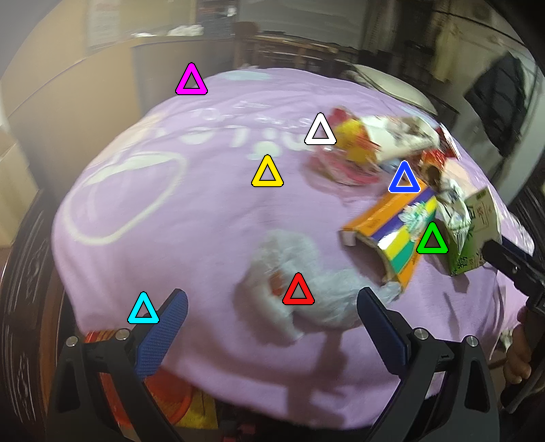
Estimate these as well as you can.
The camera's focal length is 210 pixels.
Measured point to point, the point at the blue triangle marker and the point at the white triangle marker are fourteen centimetres apart.
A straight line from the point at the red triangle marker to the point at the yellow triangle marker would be thirteen centimetres long.
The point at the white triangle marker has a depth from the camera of twenty-eight centimetres.
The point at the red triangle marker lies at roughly eleven centimetres from the camera.
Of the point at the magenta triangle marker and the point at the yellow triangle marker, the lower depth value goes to the point at the yellow triangle marker.
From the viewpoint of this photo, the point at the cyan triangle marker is twelve centimetres away.
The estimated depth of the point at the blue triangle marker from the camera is twenty-three centimetres.
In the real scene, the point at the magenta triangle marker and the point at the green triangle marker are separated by eighty-two centimetres, point to point.
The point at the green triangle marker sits seventeen centimetres from the camera.
